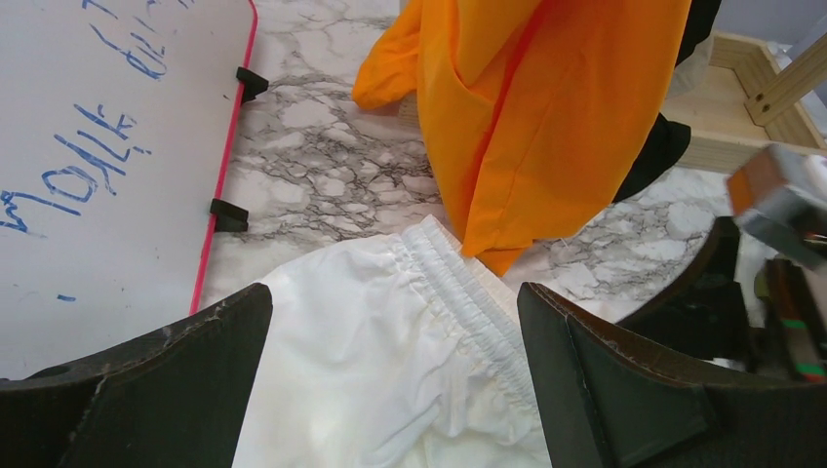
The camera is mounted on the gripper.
I want to know the distance between the gripper fingertips and the white shorts near (391, 387). A rough figure will do.
Answer:
16cm.
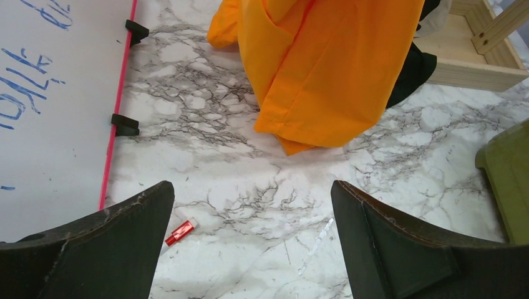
I want to know the distance between the gripper fingertips and the red marker near (188, 227). A rough figure will do.
Answer:
20cm.
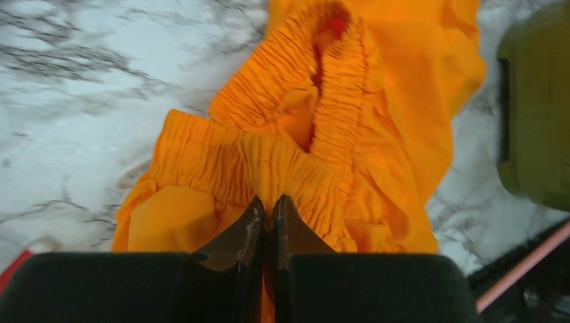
I want to know the distance between the gripper fingertips and the orange cloth near (327, 131). A rough figure will do.
Answer:
8cm.
